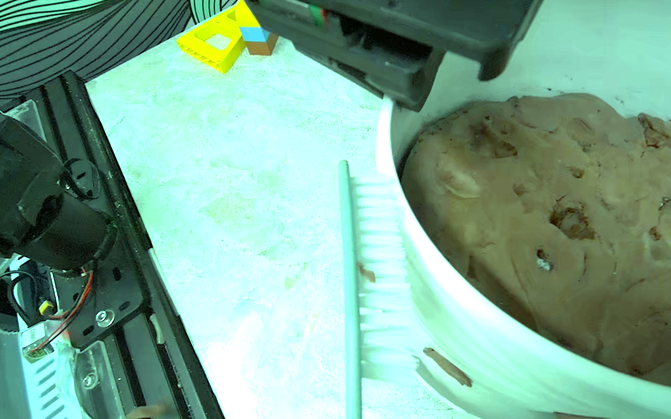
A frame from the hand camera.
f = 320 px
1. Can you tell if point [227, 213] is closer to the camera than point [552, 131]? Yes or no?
no
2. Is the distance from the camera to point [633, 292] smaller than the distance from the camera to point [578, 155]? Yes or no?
yes
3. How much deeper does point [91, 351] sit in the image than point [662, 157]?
11.8 centimeters farther.
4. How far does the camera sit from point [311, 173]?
Roughly 33.3 centimeters from the viewpoint.
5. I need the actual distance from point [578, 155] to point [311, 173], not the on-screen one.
Around 22.4 centimeters.
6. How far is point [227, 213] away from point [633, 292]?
I'd say 30.8 centimeters.
